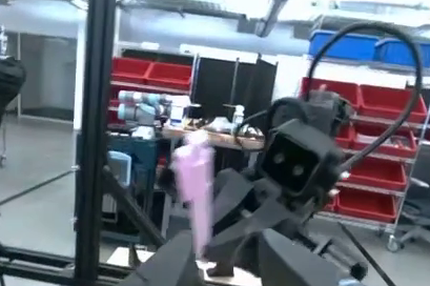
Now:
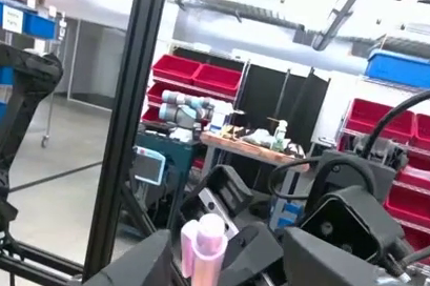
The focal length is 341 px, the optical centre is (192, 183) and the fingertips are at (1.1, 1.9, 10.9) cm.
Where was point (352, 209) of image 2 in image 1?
[293, 138]
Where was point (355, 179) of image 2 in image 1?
[295, 115]
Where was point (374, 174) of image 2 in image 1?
[311, 110]
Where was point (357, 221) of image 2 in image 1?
[299, 145]
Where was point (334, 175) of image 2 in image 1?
[277, 117]
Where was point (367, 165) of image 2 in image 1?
[305, 104]
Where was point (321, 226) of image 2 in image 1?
[273, 158]
